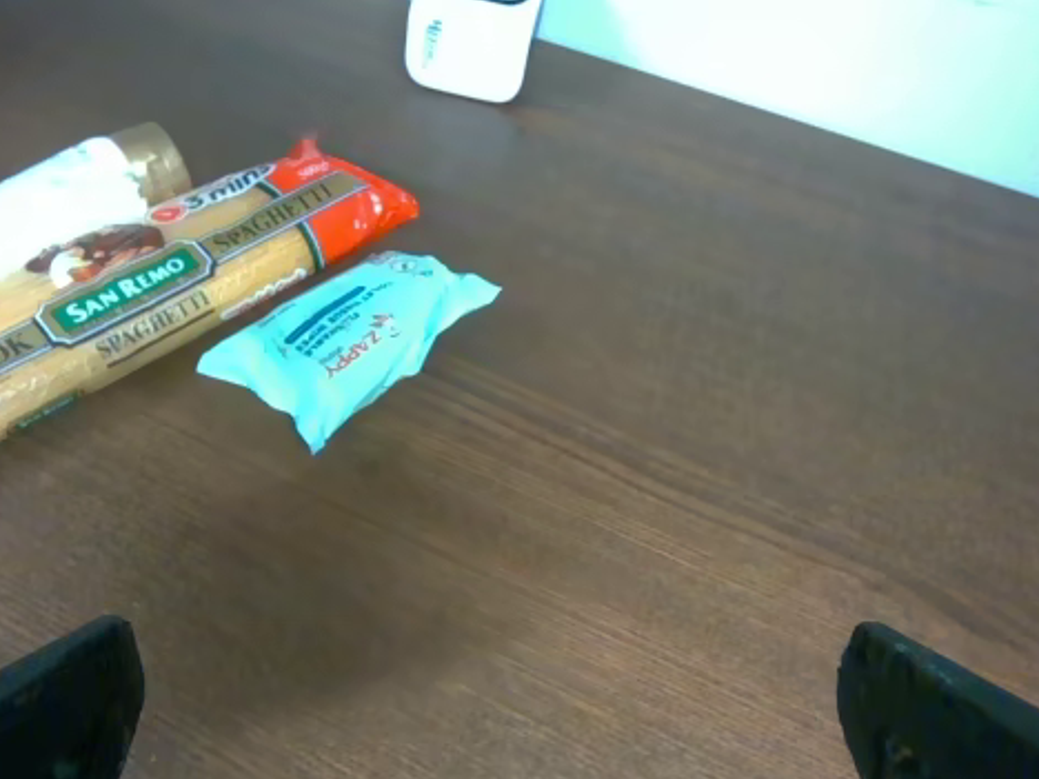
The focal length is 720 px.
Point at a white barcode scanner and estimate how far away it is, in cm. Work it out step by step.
Location: (447, 49)
Endpoints: (407, 49), (529, 49)
Span in pixels = 529 − 407 = 122 px
Real span ≈ 9.1 cm
Distance = focal length × real span / span in pixels = 720 × 9.1 / 122 = 53.7 cm
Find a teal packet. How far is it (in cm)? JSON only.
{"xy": [345, 340], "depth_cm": 32.6}
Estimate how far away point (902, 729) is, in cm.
8.1
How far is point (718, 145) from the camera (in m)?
0.56
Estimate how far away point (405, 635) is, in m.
0.28
